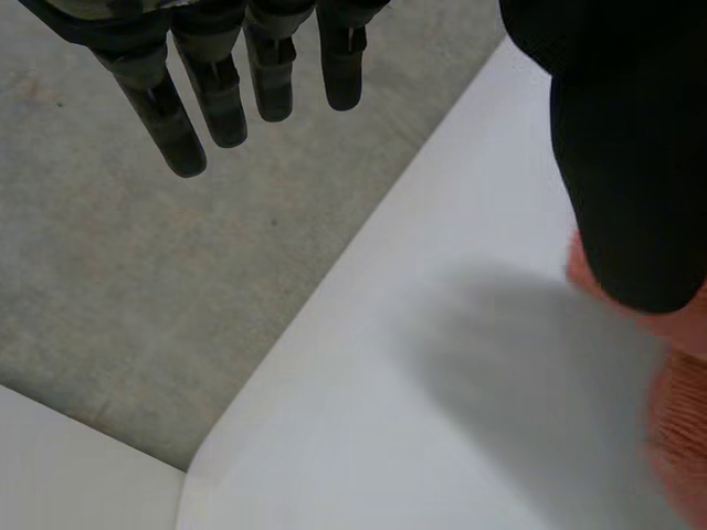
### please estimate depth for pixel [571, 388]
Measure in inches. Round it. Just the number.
7

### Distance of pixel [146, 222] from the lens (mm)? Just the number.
540

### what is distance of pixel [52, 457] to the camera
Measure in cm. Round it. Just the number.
48

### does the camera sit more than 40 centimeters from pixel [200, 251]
yep

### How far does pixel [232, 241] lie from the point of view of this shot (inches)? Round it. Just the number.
22

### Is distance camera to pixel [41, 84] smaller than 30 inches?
yep

